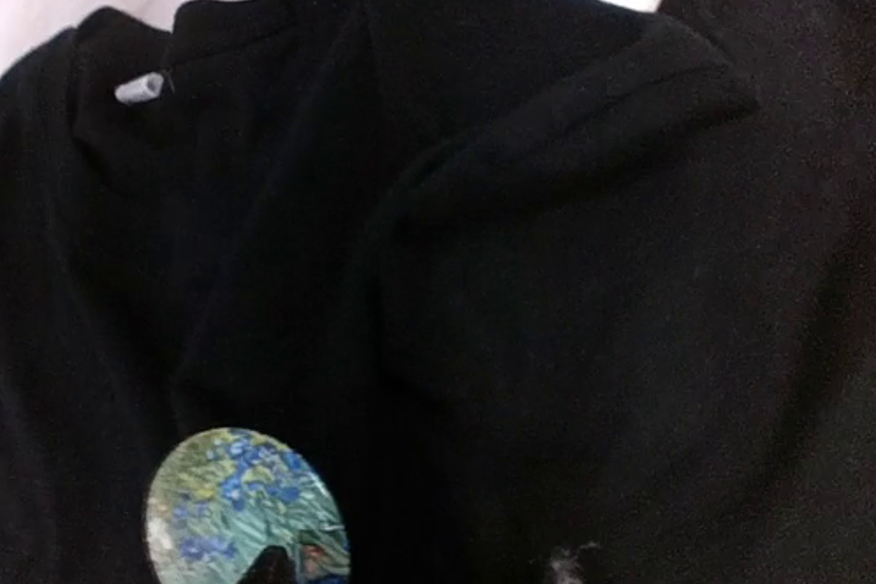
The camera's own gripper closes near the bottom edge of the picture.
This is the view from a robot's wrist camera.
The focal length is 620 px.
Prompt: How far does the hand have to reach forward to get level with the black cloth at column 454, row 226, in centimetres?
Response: 8.3 cm

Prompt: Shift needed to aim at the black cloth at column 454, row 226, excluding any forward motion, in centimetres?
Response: right 1.0 cm, up 2.6 cm

